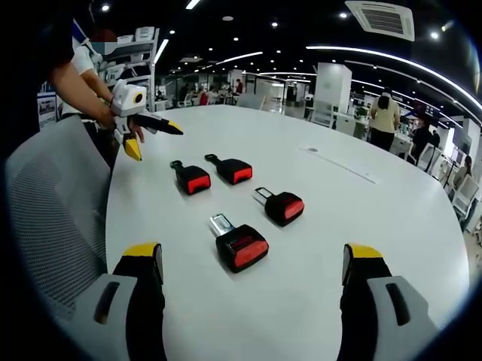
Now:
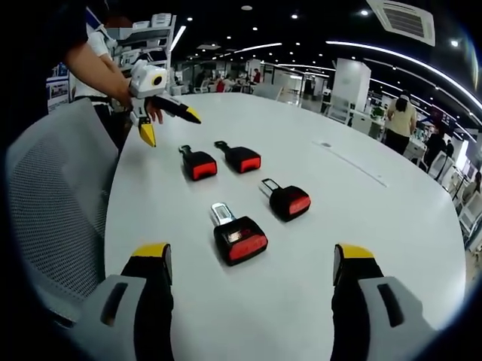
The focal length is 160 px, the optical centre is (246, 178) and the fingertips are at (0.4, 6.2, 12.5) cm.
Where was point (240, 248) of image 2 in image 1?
[243, 255]
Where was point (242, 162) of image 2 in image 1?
[234, 174]
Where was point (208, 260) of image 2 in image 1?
[213, 270]
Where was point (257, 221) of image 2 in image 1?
[257, 228]
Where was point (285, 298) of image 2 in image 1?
[288, 302]
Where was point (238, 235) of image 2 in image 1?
[240, 242]
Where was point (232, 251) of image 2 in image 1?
[236, 258]
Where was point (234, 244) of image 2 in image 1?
[238, 251]
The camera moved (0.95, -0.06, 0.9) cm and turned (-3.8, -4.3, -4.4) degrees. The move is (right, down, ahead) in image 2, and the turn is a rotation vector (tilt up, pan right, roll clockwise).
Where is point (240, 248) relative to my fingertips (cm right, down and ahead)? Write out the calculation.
In image 1: (243, 255)
Lens distortion: small
With the camera's turn undone = (243, 255) rotated by (3.8, 4.3, 4.4) degrees = (250, 242)
Parallax in x = 250 - 240 = 10 px
Pixels from centre = 250 - 246 = 4 px
Depth = (focal length × move right - pixels from centre × move ahead) / parallax = (160 × 0.95 - 4 × 0.9) / 10 = (152 - 3.6) / 10 = 148.4 / 10 = 14.8 cm
Right of the camera ≈ -0.6 cm
Down from the camera ≈ 7.0 cm
From the fingertips = (right, down, depth) - fingertips = (-0.6, 7.0, 14.8) - (0.4, 6.2, 12.5) = (-1.0, 0.8, 2.3) cm
Between the fingers? no
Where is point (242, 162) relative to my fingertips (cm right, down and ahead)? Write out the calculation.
In image 1: (234, 174)
Lens distortion: small
With the camera's turn undone = (234, 174) rotated by (3.8, 4.3, 4.4) degrees = (247, 163)
Parallax in x = 247 - 242 = 5 px, too small to triangulate
Depth by eye ≈ 30.2 cm
Right of the camera = (x - centre x) × depth / focal length = (242 - 246) × 30.2 / 160 = -0.8 cm
Down from the camera = (y - centre y) × depth / focal length = (162 - 178) × 30.2 / 160 = -3.0 cm
From the fingertips = (right, down, depth) - fingertips = (-0.8, -3.0, 30.2) - (0.4, 6.2, 12.5) = (-1.2, -9.2, 17.7) cm
Between the fingers? no
